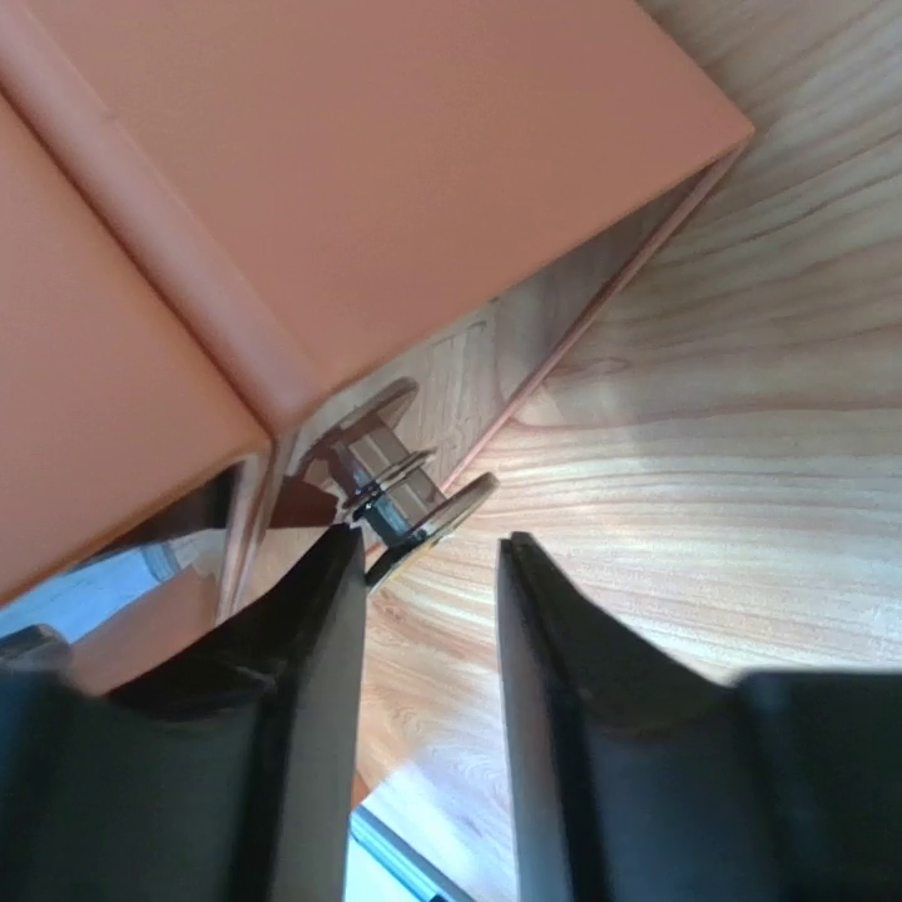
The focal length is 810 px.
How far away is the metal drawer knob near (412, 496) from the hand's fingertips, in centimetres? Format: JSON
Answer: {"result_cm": 1.8}
